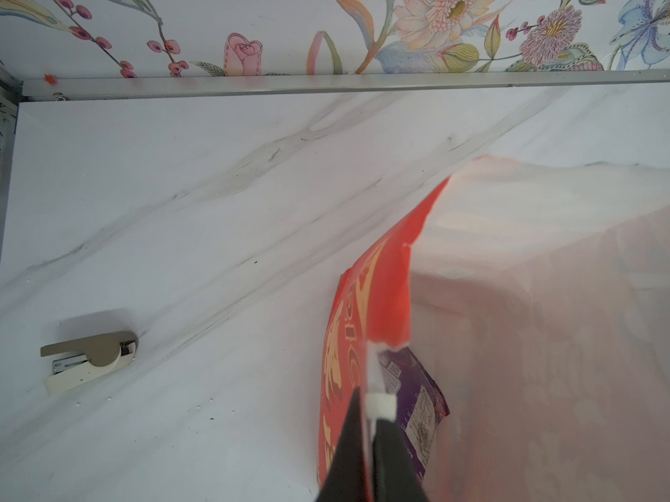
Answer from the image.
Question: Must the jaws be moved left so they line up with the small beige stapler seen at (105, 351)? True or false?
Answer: True

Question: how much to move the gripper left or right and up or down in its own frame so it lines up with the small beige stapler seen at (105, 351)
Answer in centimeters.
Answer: Shift 23.5 cm to the left and 10.3 cm down.

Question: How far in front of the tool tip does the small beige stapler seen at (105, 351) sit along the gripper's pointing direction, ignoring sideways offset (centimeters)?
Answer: 12.0 cm ahead.

